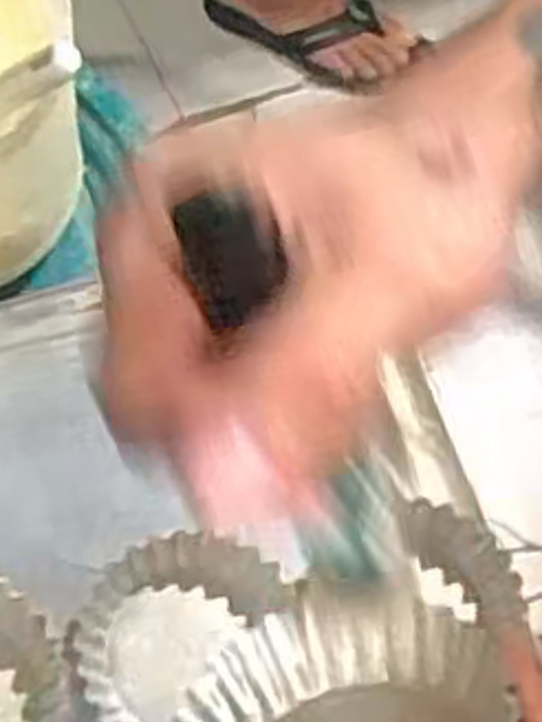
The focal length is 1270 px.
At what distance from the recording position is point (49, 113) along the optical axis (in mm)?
556

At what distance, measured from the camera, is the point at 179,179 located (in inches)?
9.86

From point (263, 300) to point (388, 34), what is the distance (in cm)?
118.7

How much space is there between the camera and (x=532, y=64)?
297 millimetres

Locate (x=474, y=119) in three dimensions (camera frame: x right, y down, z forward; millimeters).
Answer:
(46, -55, 290)

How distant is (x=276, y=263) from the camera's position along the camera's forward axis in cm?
24.7

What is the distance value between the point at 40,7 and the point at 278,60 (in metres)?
0.775

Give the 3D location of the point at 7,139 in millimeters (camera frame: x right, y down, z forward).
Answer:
(-117, -98, 551)

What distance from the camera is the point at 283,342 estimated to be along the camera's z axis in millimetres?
243

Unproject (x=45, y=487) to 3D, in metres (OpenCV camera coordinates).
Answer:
(-0.108, 0.060, 0.606)

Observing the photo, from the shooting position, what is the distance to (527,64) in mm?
297

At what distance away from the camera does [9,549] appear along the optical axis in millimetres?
592

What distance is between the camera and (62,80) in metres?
0.546

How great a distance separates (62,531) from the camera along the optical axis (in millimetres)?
598
